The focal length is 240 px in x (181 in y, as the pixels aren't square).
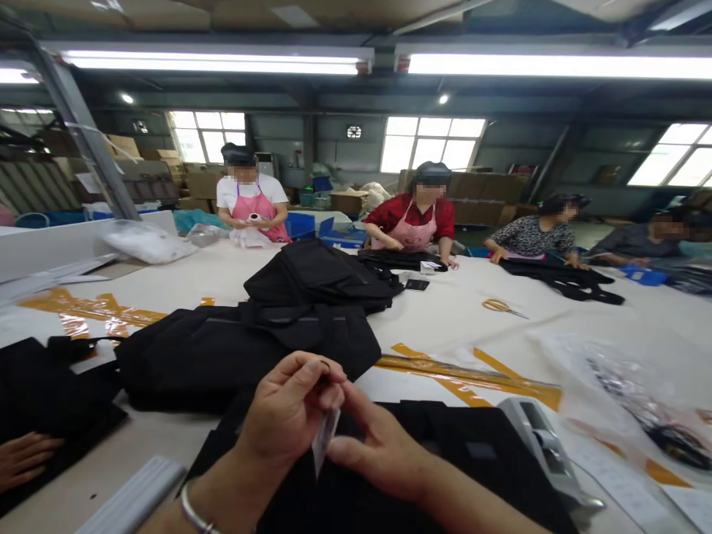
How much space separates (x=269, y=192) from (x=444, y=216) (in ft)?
3.75

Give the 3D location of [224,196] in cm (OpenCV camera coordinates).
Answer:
(-88.8, -63.4, 161.8)

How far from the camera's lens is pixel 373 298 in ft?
2.85

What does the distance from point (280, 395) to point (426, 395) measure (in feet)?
1.81

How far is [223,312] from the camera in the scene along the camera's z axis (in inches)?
28.10

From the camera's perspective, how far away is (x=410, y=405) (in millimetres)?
447

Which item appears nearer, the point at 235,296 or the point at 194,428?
the point at 194,428

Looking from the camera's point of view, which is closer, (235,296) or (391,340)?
(391,340)

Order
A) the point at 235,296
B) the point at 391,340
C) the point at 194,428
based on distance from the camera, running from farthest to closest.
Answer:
the point at 235,296 → the point at 391,340 → the point at 194,428

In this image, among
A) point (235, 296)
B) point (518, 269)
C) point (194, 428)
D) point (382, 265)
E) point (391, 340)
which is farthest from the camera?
point (518, 269)

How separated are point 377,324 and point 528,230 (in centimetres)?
172.0

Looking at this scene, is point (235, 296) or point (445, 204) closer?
point (235, 296)

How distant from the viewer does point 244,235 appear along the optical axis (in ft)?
5.37

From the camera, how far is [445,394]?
62.5 cm

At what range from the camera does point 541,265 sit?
1.68m

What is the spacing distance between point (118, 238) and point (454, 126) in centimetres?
891.0

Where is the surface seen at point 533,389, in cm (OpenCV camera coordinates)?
(50.6, 46.5, 68.9)

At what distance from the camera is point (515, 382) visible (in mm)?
701

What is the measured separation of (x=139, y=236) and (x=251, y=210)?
2.157 feet

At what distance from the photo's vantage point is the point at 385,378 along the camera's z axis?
2.119ft

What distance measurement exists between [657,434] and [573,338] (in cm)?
33.5

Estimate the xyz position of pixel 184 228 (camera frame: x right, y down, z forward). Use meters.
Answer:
(-2.368, -0.707, 3.288)

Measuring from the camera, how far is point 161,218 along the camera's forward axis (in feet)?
5.02
